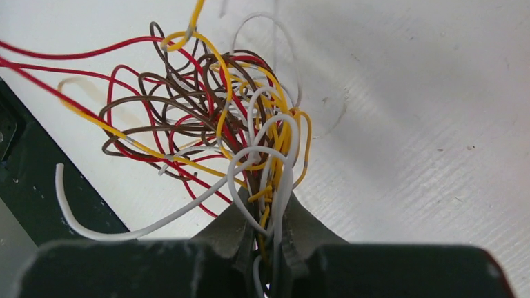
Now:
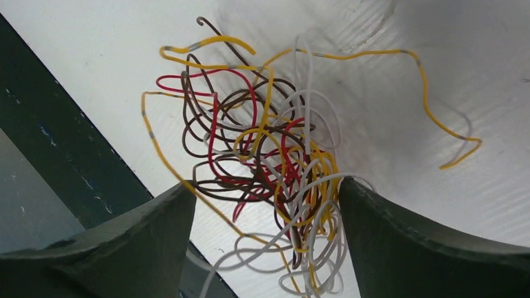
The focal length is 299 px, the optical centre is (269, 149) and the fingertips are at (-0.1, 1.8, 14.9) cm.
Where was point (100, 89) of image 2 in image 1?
[121, 180]
